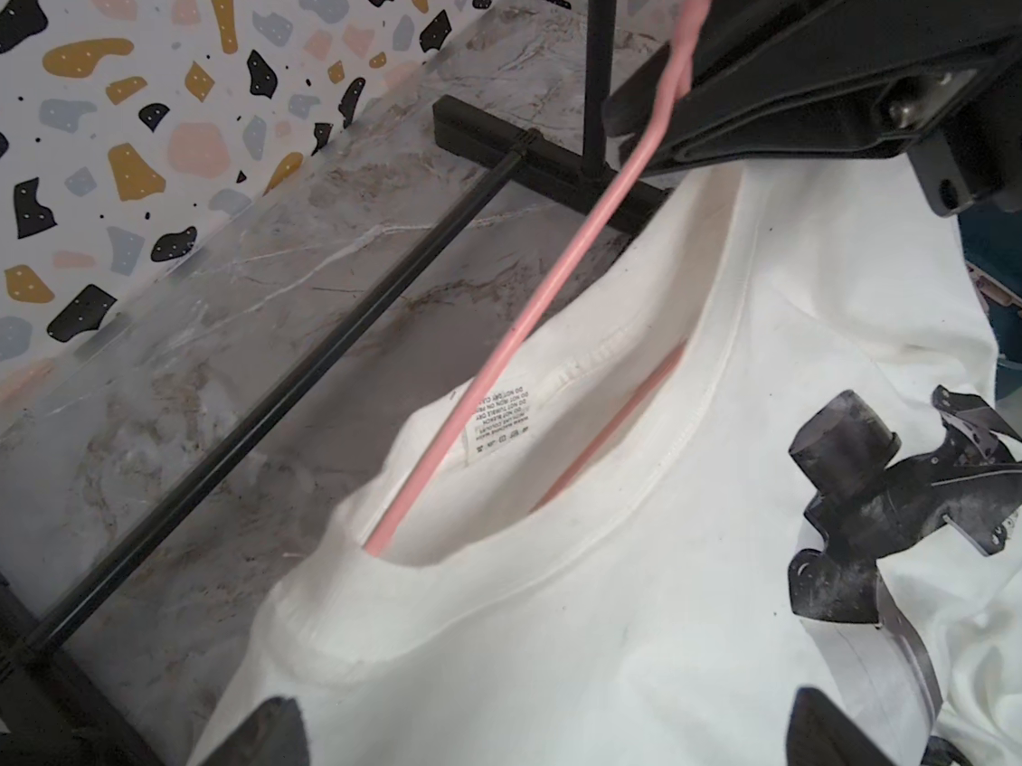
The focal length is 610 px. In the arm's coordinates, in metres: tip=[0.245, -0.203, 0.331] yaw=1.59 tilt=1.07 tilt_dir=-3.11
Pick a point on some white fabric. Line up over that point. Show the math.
White fabric: at (541, 678)
Where the gripper would land: (552, 762)
Error right in the picture ≈ -0.002 m
Error up in the picture ≈ 0.017 m
Picture right, in the arm's axes = (cos(yaw), sin(yaw)) = (cos(1.59), sin(1.59)) = (-0.019, 1.000)
Picture up, in the arm's axes = (-sin(yaw), cos(yaw)) = (-1.000, -0.019)
Move = error right × picture right + error up × picture up = -0.002 × (-0.019, 1.000) + 0.017 × (-1.000, -0.019) = (-0.017, -0.002) m
Goal = tip + move = (0.245, -0.203) + (-0.017, -0.002) = (0.228, -0.205) m
Distance to move = √((-0.017)² + (-0.002)²) = 0.017 m
Lined up already (within 0.02 m)? 0.017 < 0.02, so yes
